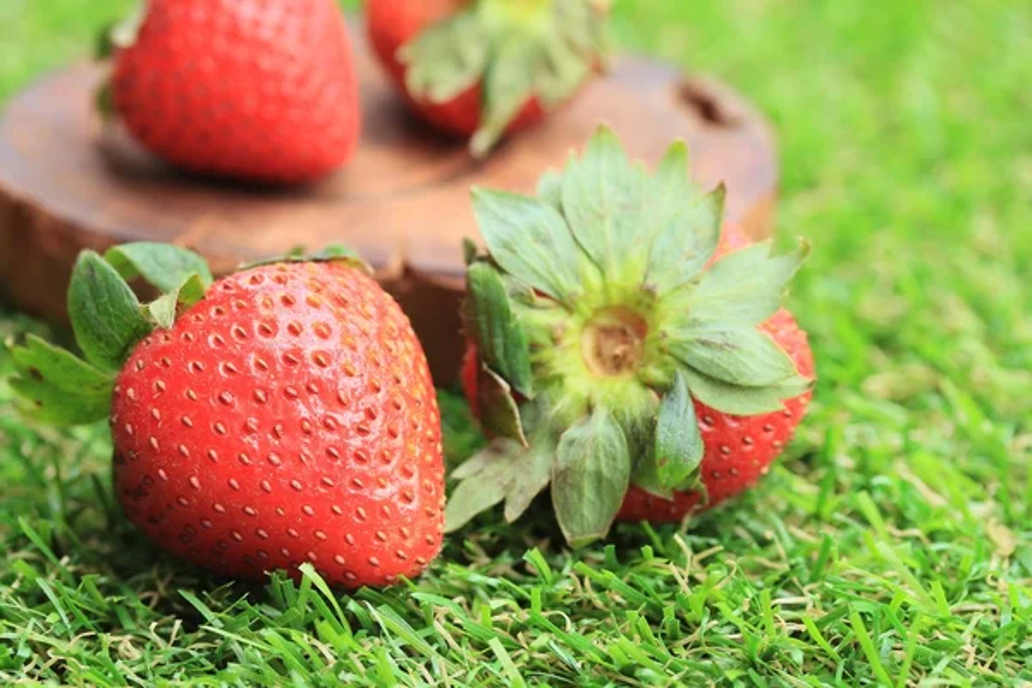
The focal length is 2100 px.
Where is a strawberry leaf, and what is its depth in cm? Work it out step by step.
Pixel: (604, 203)
Opposite edges: (599, 128), (611, 279)
Span in pixels = √((611 − 599)² + (279 − 128)²) = 151 px
Actual span ≈ 1.7 cm
Depth = focal length × actual span ÷ span in pixels = 2100 × 1.7 ÷ 151 = 23.6 cm
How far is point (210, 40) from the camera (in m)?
0.267
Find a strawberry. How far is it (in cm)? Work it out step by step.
Pixel: (253, 413)
Opposite edges: (71, 313), (439, 509)
Span in pixels = √((439 − 71)² + (509 − 313)²) = 417 px
Actual span ≈ 4.3 cm
Depth = focal length × actual span ÷ span in pixels = 2100 × 4.3 ÷ 417 = 21.7 cm
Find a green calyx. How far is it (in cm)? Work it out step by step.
Pixel: (613, 334)
Opposite edges: (558, 520), (681, 145)
Span in pixels = √((681 − 558)² + (520 − 145)²) = 395 px
Actual span ≈ 4.2 cm
Depth = focal length × actual span ÷ span in pixels = 2100 × 4.2 ÷ 395 = 22.3 cm
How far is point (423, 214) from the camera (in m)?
0.282
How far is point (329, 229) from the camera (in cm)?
27.8
